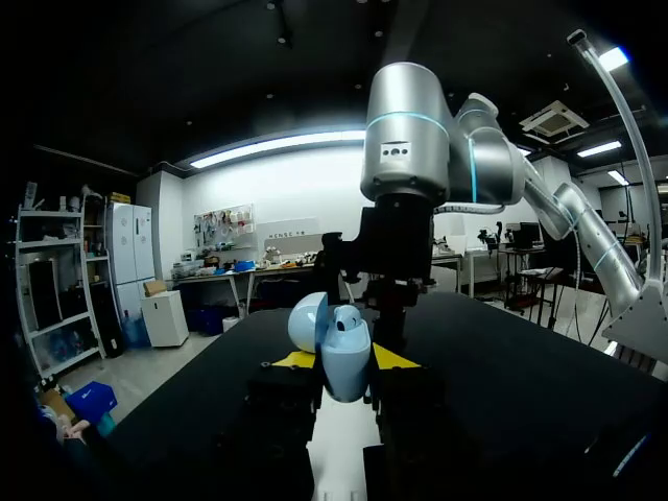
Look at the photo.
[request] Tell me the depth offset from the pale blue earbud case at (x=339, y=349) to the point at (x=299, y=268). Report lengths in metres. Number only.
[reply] 2.44
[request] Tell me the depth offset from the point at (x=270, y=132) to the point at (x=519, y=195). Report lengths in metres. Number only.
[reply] -2.30
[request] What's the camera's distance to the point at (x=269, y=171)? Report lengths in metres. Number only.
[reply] 3.05
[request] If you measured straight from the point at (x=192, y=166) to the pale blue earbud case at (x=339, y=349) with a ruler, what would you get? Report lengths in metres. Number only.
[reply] 4.21
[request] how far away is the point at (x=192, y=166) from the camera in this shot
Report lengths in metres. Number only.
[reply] 2.83
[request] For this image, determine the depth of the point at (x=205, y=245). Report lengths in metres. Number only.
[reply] 3.02
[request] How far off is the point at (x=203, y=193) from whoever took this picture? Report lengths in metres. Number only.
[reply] 3.02
